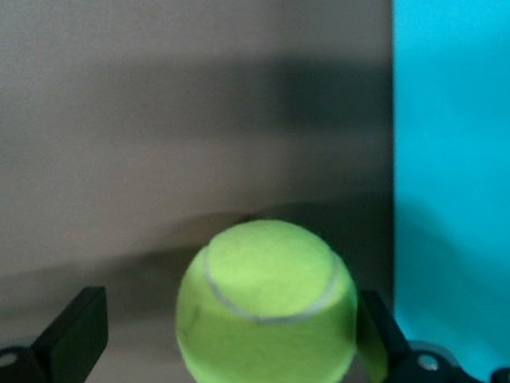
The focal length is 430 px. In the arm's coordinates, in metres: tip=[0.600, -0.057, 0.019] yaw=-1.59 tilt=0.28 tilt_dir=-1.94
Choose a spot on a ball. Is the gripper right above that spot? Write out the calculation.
Ball: pixel (265, 309)
Going straight down, the gripper lands at: (235, 299)
Error right in the picture ~ 0.004 m
Error up in the picture ~ 0.014 m (measured parallel to the ground, though from here the point appears below the landing spot)
Picture right, in the arm's axes = (cos(yaw), sin(yaw)) = (cos(-1.59), sin(-1.59)) = (-0.019, -1.000)
Picture up, in the arm's axes = (-sin(yaw), cos(yaw)) = (1.000, -0.019)
Move = error right * picture right + error up * picture up = 0.004 * (-0.019, -1.000) + 0.014 * (1.000, -0.019) = (0.014, -0.004) m
Goal = tip + move = (0.600, -0.057) + (0.014, -0.004) = (0.614, -0.061) m
Distance to move = sqrt(0.014**2 + (-0.004)**2) = 0.015 m
Lined up (within 0.02 m)? 0.015 < 0.02, so yes
